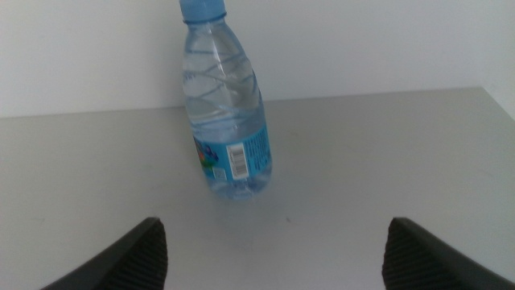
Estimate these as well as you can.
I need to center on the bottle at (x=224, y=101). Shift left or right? left
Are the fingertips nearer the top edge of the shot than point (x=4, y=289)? yes
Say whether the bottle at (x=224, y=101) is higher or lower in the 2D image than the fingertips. higher
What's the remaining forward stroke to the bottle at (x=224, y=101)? 19.9 centimetres
